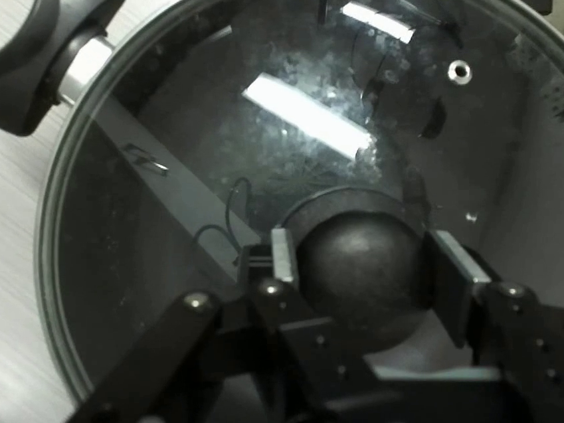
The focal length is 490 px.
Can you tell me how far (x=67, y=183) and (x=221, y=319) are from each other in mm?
125

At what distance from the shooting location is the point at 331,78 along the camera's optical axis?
20.7 centimetres

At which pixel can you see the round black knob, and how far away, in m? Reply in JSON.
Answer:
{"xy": [363, 272], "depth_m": 0.161}

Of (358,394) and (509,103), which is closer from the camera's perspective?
(358,394)

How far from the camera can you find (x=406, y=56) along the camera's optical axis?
20.7cm

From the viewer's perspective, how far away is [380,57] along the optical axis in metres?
0.207

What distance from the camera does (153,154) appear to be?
0.209 m

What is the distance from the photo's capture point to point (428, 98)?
0.209 m

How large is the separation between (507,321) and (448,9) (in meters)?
0.149

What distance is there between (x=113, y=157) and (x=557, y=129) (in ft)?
0.625

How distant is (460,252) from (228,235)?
99 mm

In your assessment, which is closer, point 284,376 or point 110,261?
point 284,376

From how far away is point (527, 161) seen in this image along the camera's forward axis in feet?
0.695

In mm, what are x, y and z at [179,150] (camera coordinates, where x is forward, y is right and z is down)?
(209, -45, -26)

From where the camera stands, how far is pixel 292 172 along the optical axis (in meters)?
0.208

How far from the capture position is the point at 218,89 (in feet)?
0.680

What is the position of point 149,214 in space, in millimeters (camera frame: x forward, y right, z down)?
(212, -58, 1)

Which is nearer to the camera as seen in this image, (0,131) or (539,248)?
(539,248)
